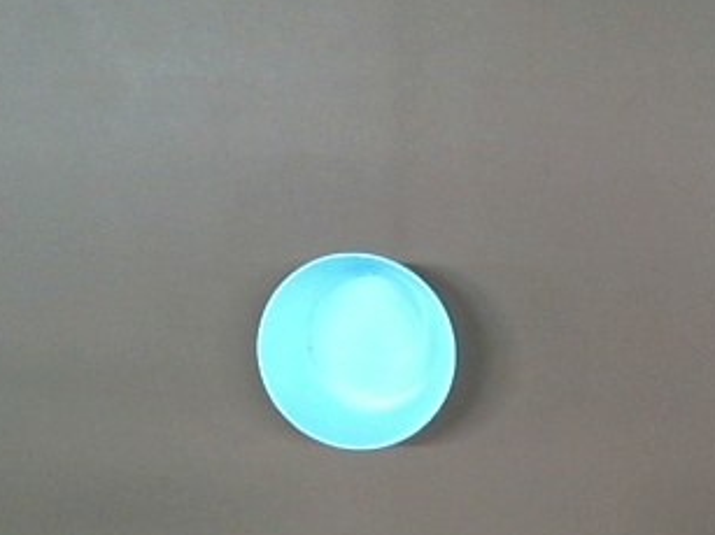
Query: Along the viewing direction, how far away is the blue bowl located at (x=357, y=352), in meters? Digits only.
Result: 0.579
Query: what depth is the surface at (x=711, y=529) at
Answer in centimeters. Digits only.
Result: 53.7
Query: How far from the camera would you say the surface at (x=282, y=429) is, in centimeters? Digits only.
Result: 60.1
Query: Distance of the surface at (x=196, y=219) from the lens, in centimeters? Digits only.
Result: 60.1
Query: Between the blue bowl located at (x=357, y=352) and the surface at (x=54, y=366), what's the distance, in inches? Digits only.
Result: 8.1
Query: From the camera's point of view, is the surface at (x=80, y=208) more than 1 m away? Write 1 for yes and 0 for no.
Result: 0
